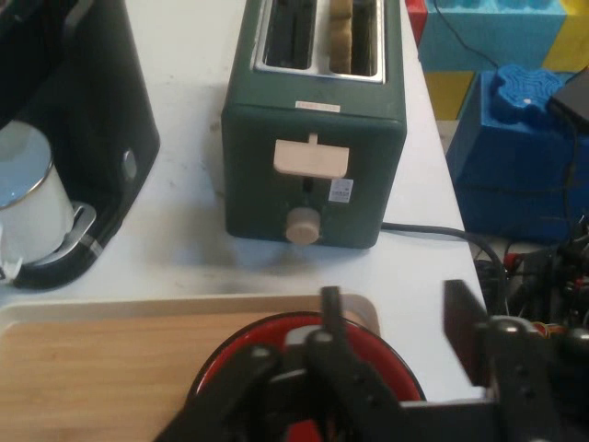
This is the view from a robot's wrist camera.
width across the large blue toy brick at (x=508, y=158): 23 cm
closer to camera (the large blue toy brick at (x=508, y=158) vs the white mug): the white mug
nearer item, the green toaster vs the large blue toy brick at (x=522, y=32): the green toaster
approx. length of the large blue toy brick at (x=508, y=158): 34 cm
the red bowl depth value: 39 cm
